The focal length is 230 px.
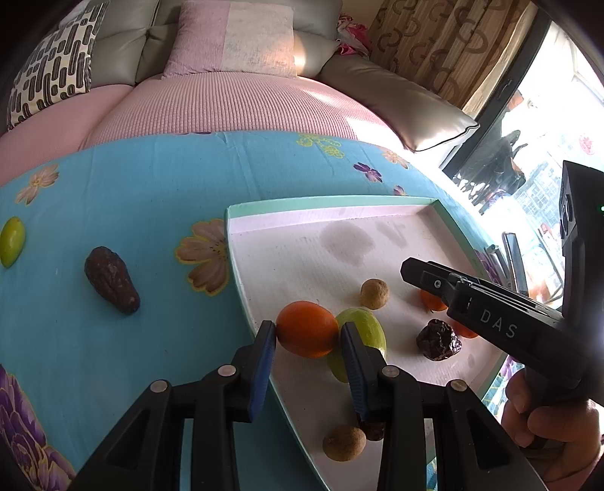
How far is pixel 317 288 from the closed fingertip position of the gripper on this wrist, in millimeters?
55

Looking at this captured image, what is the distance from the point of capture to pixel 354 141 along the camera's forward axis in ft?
1.23

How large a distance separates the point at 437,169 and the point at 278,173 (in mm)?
442

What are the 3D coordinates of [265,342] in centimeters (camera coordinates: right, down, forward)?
(-1.8, 3.4, 9.9)

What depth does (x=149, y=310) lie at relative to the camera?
0.435ft

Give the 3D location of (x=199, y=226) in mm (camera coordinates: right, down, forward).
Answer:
(-92, -34, 183)

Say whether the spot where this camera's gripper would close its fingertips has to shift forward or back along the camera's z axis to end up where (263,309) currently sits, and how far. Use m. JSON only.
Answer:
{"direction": "forward", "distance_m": 0.028}

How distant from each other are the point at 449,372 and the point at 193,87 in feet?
2.11

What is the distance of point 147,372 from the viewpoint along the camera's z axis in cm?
11.1

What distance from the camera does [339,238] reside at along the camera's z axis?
218 millimetres

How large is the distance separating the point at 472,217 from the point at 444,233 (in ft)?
0.60

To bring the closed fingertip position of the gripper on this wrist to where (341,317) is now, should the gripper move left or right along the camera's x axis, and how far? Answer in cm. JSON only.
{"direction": "right", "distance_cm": 2.3}

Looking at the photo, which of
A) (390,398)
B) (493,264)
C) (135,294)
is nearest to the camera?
(390,398)

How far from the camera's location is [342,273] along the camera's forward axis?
7.78 inches

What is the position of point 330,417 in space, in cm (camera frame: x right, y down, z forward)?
(1.6, 10.1, 13.1)

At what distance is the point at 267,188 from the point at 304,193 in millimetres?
41

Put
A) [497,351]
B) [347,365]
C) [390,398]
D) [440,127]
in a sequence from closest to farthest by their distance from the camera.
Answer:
[390,398] < [347,365] < [497,351] < [440,127]

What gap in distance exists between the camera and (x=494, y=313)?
0.07 m

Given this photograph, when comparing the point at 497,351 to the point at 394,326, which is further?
the point at 497,351

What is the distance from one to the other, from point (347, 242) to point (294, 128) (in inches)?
10.76

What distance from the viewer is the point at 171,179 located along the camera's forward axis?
199 mm

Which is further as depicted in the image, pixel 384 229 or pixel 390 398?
pixel 384 229

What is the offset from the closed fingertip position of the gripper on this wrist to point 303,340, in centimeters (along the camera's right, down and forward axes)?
(-0.1, 0.2, -1.8)

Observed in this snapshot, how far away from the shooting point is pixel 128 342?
0.377 ft

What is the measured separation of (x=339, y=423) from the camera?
130mm

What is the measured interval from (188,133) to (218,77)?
328 millimetres

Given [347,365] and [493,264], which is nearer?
[347,365]
